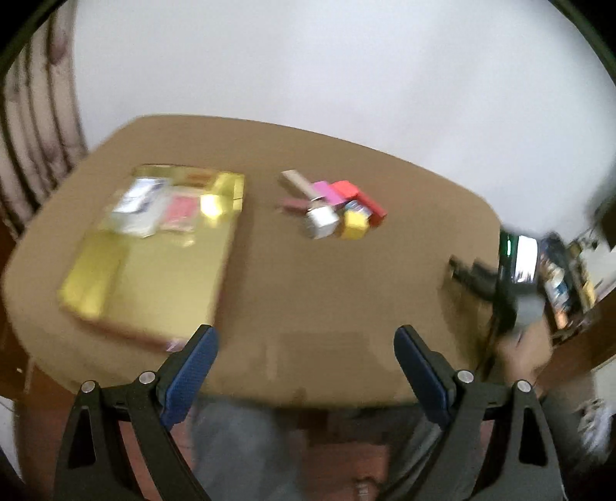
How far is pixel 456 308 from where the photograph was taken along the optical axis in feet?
1.022

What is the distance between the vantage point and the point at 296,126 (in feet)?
1.766

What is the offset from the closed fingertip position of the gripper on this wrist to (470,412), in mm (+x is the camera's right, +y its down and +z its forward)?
(50, 11, -82)

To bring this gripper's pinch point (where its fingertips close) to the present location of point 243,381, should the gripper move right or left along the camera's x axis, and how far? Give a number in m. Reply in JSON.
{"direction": "left", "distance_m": 0.059}

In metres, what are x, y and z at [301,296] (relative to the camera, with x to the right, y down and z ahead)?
(-0.006, 0.039, 0.266)

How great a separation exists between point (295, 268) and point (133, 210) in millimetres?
219

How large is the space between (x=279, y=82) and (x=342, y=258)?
1.476 ft

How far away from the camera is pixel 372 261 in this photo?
0.325m

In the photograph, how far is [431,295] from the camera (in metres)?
0.314

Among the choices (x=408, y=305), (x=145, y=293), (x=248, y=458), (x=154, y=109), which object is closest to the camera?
(x=248, y=458)

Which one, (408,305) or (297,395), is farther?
(408,305)

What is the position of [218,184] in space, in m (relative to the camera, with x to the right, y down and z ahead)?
(-0.118, -0.103, 0.292)

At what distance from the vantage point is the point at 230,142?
428mm

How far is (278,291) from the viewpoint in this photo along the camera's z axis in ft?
0.861

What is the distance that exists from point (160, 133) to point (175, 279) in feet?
1.301

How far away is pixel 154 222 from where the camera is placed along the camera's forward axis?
0.238m

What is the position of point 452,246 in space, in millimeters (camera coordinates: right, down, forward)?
(288, -30, 406)

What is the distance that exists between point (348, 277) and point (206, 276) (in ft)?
0.564

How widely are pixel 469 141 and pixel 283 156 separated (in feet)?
1.766

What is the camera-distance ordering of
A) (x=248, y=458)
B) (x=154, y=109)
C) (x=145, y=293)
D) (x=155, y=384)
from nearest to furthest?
(x=155, y=384)
(x=248, y=458)
(x=145, y=293)
(x=154, y=109)

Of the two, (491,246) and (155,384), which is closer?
(155,384)

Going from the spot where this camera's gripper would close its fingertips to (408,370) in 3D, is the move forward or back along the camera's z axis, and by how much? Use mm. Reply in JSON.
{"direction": "back", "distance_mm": 40}

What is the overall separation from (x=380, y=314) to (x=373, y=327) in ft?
0.070

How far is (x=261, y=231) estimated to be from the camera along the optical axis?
1.011 feet

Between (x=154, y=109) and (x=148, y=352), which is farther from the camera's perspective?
(x=154, y=109)

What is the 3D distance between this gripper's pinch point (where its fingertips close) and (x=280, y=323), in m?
0.118

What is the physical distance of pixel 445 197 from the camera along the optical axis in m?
0.536
